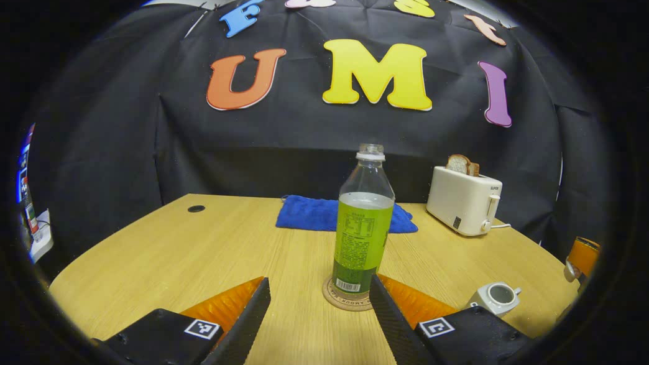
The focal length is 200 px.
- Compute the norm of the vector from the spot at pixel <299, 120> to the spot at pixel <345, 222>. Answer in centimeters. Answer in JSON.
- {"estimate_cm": 43.5}
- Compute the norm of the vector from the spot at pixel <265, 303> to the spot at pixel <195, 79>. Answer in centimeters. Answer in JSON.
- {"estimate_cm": 83.1}
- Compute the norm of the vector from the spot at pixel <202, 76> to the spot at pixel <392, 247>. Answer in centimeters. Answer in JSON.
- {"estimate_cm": 86.2}
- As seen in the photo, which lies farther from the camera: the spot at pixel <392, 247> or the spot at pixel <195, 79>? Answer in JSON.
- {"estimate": "spot at pixel <195, 79>"}
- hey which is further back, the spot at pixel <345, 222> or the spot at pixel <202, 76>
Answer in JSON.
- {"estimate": "spot at pixel <202, 76>"}
